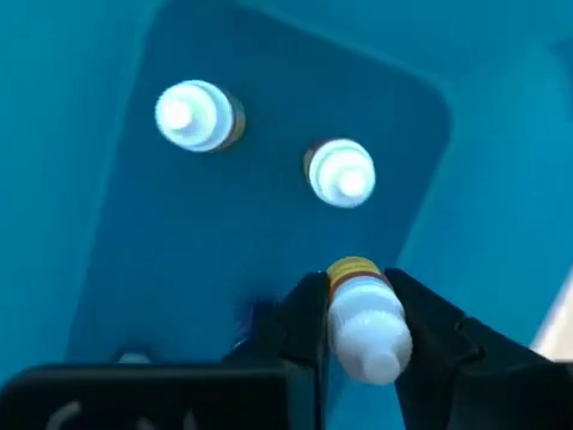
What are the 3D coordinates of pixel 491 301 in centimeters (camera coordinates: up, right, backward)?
(-3.4, 8.0, -14.3)

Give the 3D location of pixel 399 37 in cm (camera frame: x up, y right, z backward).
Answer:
(5.6, 3.6, -12.0)

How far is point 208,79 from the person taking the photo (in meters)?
0.123

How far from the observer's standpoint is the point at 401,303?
80mm

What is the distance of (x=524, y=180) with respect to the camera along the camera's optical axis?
133 millimetres

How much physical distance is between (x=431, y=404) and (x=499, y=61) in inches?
4.37

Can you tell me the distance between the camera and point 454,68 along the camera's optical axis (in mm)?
123

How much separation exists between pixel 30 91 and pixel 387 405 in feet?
0.539

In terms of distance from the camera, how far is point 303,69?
12.3 cm

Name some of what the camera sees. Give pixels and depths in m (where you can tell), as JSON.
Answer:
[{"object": "white cap", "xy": [369, 326], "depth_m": 0.072}, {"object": "yellow band", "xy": [353, 268]}]

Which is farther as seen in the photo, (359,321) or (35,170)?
(35,170)

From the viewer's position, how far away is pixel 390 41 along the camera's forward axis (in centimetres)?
12.1

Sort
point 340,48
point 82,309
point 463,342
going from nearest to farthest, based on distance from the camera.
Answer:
point 463,342, point 340,48, point 82,309

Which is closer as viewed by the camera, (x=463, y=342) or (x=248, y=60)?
(x=463, y=342)

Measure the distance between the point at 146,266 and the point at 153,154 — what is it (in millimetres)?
39

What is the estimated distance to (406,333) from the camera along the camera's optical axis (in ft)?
0.239

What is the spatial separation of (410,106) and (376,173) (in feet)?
0.081

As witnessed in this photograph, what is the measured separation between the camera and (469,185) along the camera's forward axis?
0.436 feet
